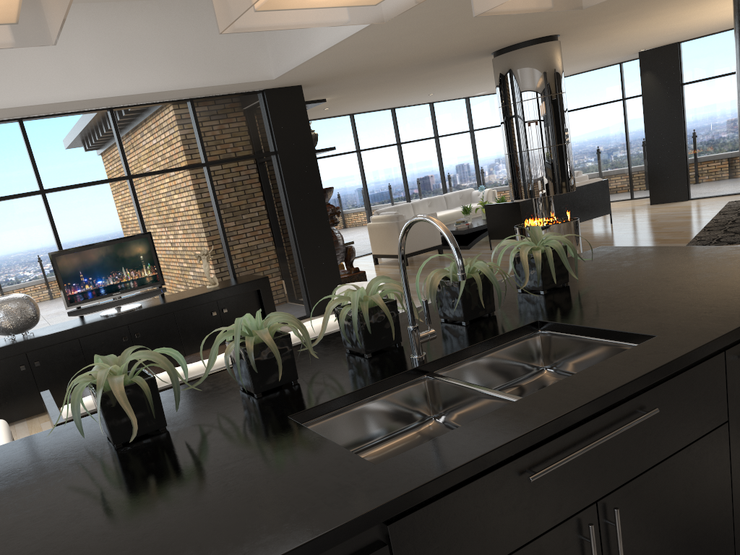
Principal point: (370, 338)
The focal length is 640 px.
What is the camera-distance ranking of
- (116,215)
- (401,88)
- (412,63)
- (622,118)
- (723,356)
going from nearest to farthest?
(723,356) < (116,215) < (412,63) < (401,88) < (622,118)

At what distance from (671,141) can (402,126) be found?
5101 millimetres

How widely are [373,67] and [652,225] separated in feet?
16.9

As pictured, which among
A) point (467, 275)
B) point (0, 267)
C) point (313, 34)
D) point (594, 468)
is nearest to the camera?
point (594, 468)

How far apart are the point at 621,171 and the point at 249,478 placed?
13.9 metres

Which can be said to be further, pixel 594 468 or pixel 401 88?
pixel 401 88

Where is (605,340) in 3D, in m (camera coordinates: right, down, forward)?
(0.67, 0.00, 1.82)

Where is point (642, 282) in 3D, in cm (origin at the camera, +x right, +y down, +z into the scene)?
(95, -19, 223)

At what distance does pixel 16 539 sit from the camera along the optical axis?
1.23 metres

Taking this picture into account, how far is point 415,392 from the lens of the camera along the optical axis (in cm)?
180

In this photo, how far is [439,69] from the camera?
8.59 m

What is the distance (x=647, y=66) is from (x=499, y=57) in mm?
5056

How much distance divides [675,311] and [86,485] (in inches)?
63.9

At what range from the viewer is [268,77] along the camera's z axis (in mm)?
6782

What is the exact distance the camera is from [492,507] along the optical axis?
4.05 ft

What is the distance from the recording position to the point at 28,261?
640 cm

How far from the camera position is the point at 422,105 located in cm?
1328

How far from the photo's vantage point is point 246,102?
24.1 ft

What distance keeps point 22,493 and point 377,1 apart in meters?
1.59

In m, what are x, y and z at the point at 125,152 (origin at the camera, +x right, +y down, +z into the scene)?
(-2.59, -1.96, 6.74)

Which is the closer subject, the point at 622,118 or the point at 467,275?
the point at 467,275

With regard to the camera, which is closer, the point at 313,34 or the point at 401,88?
the point at 313,34

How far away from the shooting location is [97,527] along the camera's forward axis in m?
1.22
